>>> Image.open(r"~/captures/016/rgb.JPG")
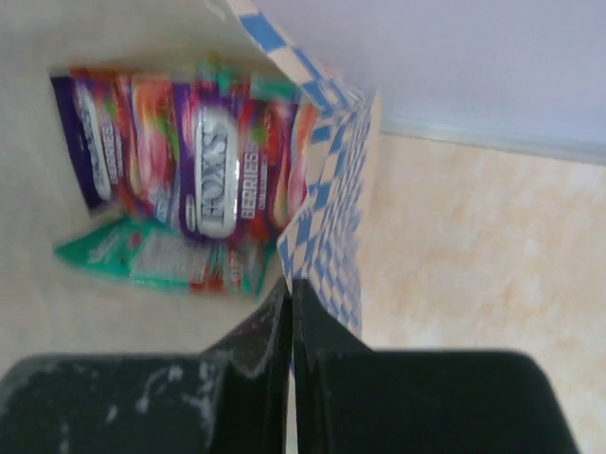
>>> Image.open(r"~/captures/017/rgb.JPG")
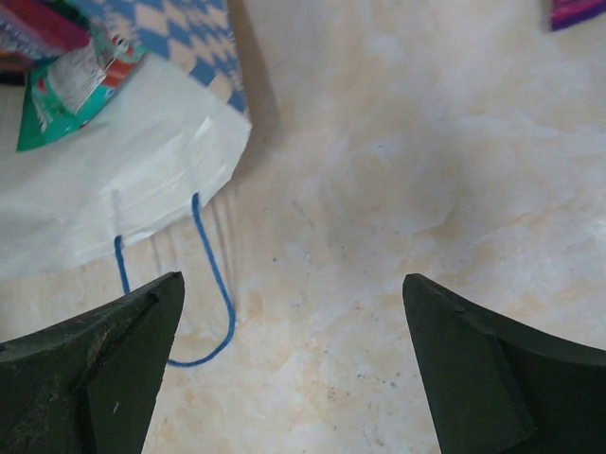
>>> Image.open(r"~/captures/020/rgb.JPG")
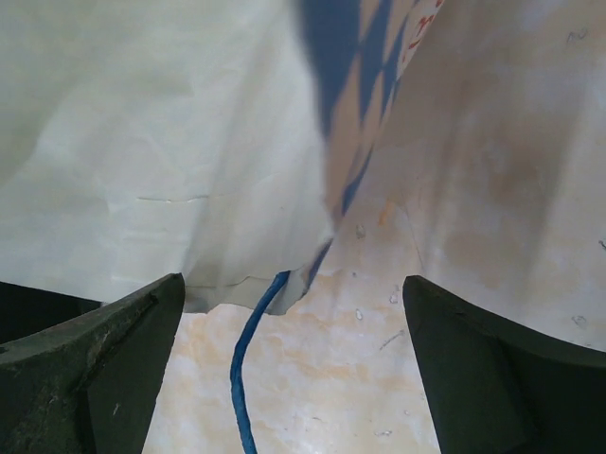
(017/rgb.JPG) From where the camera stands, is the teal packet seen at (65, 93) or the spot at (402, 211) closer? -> the spot at (402, 211)
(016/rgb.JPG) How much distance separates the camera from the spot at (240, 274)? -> 31.1 cm
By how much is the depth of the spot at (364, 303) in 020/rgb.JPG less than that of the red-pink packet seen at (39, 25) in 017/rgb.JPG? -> 7.1 cm
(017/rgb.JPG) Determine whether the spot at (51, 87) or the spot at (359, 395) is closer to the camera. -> the spot at (359, 395)
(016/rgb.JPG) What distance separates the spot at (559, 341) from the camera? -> 37.0 cm
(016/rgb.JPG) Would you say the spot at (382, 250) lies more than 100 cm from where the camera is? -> no
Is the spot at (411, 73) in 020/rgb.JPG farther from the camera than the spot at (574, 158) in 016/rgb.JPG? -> no
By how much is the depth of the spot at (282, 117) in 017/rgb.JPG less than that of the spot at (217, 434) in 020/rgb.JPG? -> 5.0 cm
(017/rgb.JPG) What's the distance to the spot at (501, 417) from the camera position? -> 7.9 cm
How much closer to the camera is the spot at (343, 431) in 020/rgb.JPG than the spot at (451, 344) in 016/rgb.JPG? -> 14.9 cm
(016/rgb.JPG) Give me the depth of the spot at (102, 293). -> 38.5 cm
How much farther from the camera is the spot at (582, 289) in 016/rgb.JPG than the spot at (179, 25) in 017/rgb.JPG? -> 22.4 cm
